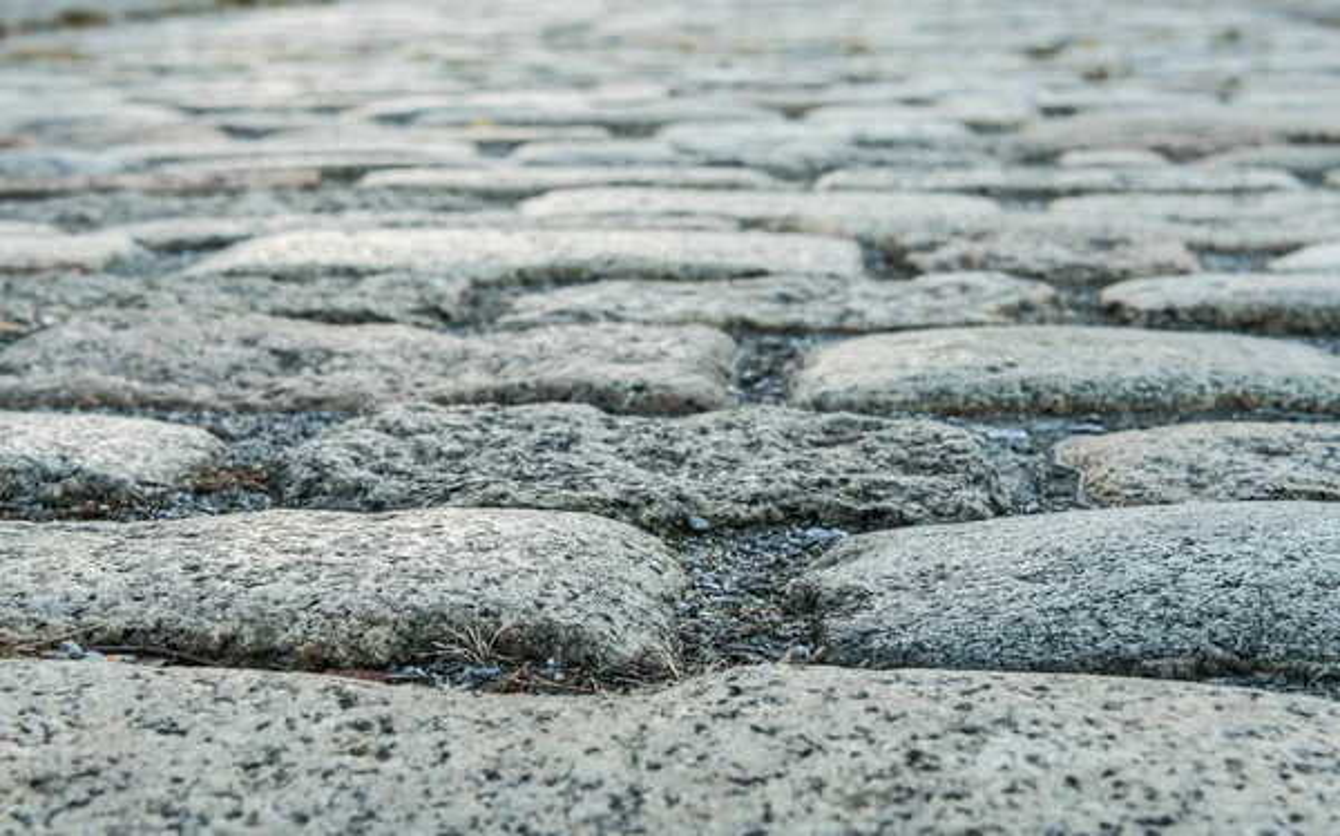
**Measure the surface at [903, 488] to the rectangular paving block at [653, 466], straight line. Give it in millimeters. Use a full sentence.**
As the crow flies, the surface at [903, 488] to the rectangular paving block at [653, 466] is 89 millimetres.

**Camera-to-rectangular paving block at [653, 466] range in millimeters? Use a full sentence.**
The distance between the camera and the rectangular paving block at [653, 466] comes out to 807 millimetres.

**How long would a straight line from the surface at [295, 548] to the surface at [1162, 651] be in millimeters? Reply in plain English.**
Straight-line distance, the surface at [295, 548] to the surface at [1162, 651]: 264 millimetres.

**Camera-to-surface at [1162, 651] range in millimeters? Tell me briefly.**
The surface at [1162, 651] is at a depth of 654 millimetres.

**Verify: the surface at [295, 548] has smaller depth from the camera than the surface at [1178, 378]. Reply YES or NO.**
YES

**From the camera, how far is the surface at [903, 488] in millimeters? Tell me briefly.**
The depth of the surface at [903, 488] is 788 millimetres.

